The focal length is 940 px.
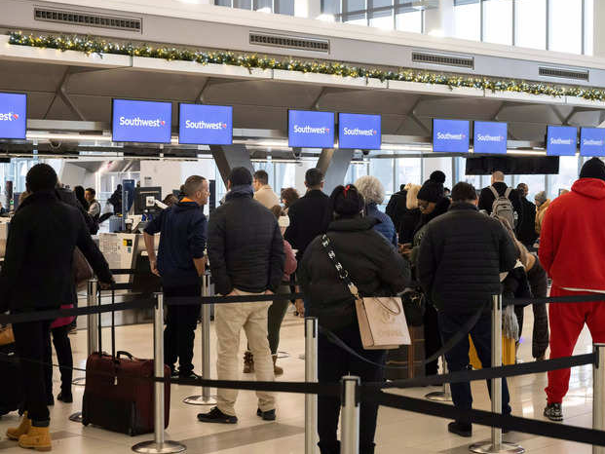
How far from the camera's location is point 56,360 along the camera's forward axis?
8448 millimetres

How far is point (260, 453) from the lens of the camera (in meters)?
5.41

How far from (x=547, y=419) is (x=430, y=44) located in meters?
9.06

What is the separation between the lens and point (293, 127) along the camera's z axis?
1294 centimetres

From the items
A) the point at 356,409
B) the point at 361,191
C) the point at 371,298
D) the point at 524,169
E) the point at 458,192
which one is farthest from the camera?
the point at 524,169

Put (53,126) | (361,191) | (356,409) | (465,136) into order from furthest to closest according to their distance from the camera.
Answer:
(465,136)
(53,126)
(361,191)
(356,409)

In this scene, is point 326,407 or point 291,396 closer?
point 326,407

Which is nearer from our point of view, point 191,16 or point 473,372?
point 473,372

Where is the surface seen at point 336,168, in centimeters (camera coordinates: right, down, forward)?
(54, -93, 1484)

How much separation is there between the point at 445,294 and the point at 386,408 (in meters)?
1.37

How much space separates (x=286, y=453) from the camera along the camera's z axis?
542cm

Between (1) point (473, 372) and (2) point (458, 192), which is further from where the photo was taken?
(2) point (458, 192)

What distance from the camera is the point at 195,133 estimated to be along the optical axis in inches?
467

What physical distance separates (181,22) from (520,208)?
4765 millimetres

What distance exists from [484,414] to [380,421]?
10.9ft

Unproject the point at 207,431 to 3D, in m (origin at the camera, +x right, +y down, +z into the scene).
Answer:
(-0.60, 1.29, 5.96)

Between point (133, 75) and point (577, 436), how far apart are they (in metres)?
10.4

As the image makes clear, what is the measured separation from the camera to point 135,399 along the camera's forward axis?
575 cm

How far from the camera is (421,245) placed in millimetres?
5682

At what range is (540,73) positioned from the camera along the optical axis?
1579 centimetres

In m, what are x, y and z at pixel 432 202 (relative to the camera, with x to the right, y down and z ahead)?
(0.97, -0.19, 7.10)

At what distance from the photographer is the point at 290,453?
5.42 metres

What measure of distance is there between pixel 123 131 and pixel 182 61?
1.08 metres
